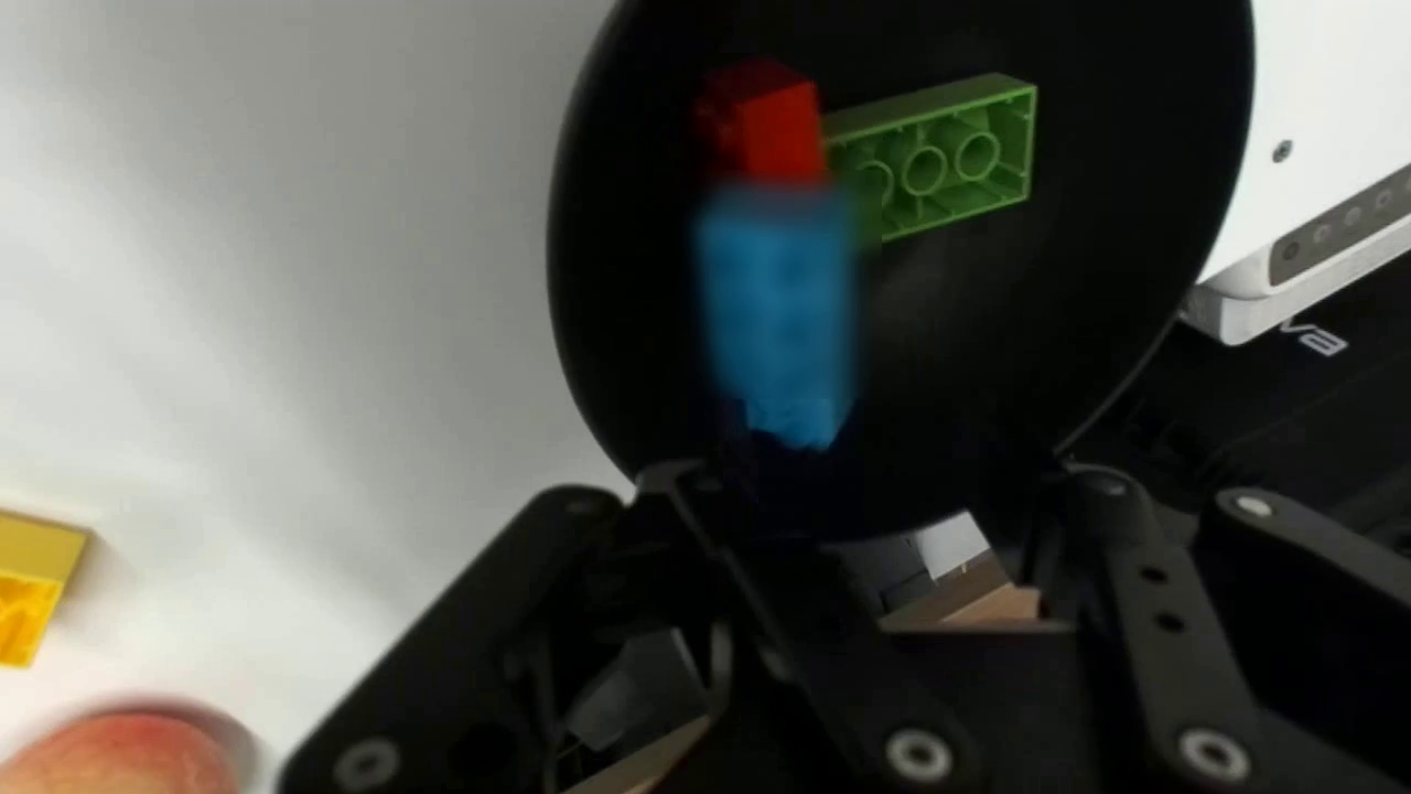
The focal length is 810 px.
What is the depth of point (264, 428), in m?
0.228
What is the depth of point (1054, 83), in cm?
22.2
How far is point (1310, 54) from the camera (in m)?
0.270
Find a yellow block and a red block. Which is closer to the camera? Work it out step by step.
Yellow block: at (41, 547), depth ≈ 21.3 cm
Red block: at (756, 106), depth ≈ 18.7 cm
Compare the depths: 18.7 < 21.3
Closer: red block
